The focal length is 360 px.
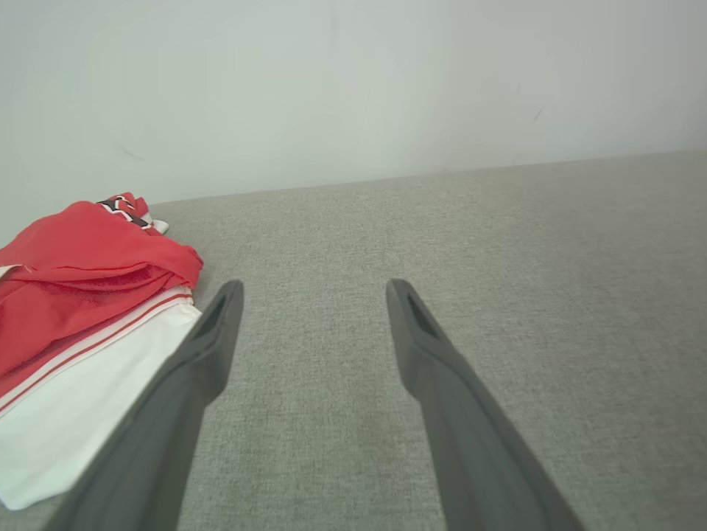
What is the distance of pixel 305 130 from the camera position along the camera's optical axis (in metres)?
0.494

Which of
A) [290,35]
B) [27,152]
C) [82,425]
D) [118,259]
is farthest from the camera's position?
[27,152]

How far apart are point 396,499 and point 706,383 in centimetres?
15.8

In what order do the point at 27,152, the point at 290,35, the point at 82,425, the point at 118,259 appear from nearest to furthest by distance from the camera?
1. the point at 82,425
2. the point at 118,259
3. the point at 290,35
4. the point at 27,152

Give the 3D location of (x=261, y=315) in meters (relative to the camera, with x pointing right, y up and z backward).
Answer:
(-0.060, -0.032, -0.225)

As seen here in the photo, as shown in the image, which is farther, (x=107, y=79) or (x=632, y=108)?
(x=632, y=108)

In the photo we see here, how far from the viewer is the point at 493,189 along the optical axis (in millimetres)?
341

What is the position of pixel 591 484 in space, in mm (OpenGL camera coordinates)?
(97, -89, -149)

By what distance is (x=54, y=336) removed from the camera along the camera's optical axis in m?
0.205

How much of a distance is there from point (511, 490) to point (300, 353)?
15.5 centimetres

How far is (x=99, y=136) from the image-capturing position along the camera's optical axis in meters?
0.474

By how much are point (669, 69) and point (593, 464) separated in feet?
1.814

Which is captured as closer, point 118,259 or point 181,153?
point 118,259

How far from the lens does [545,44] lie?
18.06 inches

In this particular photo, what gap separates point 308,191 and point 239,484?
11.56 inches

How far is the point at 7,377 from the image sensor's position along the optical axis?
0.653 ft

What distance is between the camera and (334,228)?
11.87 inches

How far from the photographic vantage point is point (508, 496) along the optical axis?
0.056 metres

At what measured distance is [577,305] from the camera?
0.218 metres

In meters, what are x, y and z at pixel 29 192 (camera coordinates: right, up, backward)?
(-0.517, 0.119, -0.511)

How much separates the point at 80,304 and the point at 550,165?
430 mm

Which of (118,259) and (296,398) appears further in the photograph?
(118,259)

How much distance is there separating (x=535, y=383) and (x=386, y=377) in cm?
7.2
